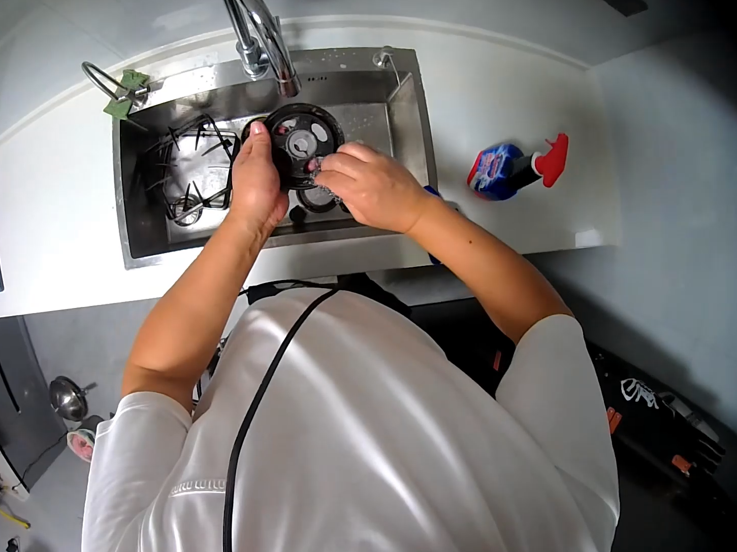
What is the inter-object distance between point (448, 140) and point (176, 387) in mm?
694

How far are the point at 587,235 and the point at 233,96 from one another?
1.123 m

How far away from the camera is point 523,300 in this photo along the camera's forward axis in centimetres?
34.5

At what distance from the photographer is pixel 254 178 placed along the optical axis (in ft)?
1.137

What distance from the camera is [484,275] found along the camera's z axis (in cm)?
36.8

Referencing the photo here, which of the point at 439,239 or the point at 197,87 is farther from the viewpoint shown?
the point at 197,87

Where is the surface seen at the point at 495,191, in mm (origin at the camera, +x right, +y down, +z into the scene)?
(268, -173, 596)

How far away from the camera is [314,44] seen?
55.0cm

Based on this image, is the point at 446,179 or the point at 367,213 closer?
the point at 367,213

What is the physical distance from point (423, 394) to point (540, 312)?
199mm

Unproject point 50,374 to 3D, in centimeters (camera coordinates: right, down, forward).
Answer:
(-205.4, 66.1, 115.2)

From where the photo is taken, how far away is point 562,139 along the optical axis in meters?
0.419

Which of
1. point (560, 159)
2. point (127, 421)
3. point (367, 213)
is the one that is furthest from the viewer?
point (560, 159)

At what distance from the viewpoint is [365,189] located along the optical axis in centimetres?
36.2

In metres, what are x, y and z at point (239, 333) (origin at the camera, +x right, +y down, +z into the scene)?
(-0.167, 0.076, 0.379)

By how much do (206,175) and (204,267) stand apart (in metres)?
0.570

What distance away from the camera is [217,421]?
0.221 metres

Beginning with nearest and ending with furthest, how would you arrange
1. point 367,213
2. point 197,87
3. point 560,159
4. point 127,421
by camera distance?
1. point 127,421
2. point 367,213
3. point 560,159
4. point 197,87

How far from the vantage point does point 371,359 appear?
0.286 m

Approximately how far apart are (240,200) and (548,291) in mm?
394

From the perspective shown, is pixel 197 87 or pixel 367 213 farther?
pixel 197 87

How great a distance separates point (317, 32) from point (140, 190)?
0.616m

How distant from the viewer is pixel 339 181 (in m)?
0.369
